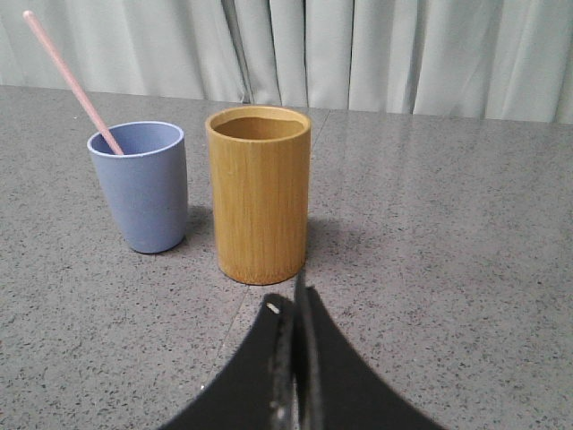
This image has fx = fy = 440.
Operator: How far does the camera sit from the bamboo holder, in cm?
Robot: 33.2
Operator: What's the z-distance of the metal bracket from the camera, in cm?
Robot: Not in the image
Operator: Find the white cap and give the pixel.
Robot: No white cap in this image
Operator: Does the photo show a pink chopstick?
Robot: Yes
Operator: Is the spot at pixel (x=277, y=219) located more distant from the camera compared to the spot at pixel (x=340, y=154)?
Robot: No
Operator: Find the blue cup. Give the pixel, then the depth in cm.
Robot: (x=140, y=187), 36.4cm
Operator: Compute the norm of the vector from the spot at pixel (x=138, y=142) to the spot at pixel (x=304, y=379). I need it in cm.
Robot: 36.7
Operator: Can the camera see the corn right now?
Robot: No
